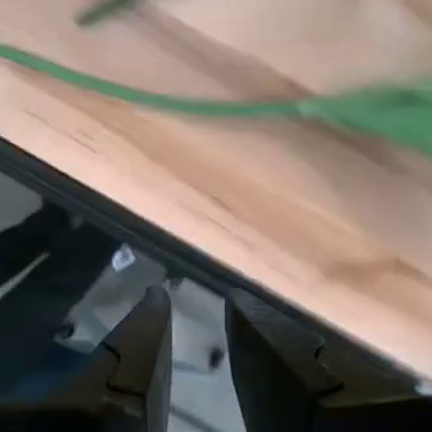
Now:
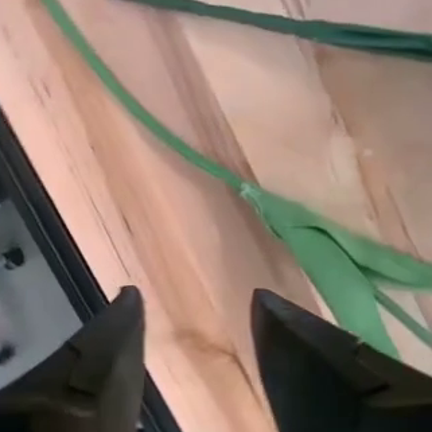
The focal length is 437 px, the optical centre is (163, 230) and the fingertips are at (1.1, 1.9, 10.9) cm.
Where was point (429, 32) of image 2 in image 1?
out of view
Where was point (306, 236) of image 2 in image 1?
[395, 114]
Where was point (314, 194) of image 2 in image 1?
[379, 66]
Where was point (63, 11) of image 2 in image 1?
[60, 66]
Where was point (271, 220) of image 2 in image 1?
[350, 121]
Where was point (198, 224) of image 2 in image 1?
[283, 166]
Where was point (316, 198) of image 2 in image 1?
[384, 68]
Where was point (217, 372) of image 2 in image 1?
[390, 288]
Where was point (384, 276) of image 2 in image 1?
out of view
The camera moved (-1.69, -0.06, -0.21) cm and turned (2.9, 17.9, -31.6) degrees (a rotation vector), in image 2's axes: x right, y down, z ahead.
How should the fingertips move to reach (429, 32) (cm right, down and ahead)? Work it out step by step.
Same point in image 1: out of view, so can't triangulate
Estimated depth ≈ 14.4 cm
Right of the camera ≈ 8.9 cm
Down from the camera ≈ -6.6 cm
Offset = (right, down, depth) - fingertips = (8.9, -6.6, 14.4) - (1.1, 1.9, 10.9) = (7.8, -8.5, 3.5) cm
Between the fingers? no
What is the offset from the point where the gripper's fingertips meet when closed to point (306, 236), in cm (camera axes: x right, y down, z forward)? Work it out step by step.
Same point in image 1: (395, 114)
Lens distortion: small
With the camera's turn undone = (395, 114) rotated by (-2.9, -17.9, 31.6) degrees = (262, 236)
Parallax in x = 262 - 306 = -44 px
Pixels from centre = 262 - 163 = 99 px
Depth = (focal length · move right - pixels from centre · move ahead) / parallax = (437 · (-1.69) - 99 · (-0.21)) / (-44) = (-738.53 - (-20.79)) / (-44) = -717.74 / (-44) = 16.3 cm
Right of the camera = (x - centre x) · depth / focal length = (306 - 163) · 16.3 / 437 = 5.3 cm
Down from the camera = (y - centre y) · depth / focal length = (236 - 230) · 16.3 / 437 = 0.2 cm
Offset = (right, down, depth) - fingertips = (5.3, 0.2, 16.3) - (1.1, 1.9, 10.9) = (4.2, -1.7, 5.4) cm
Between the fingers? no
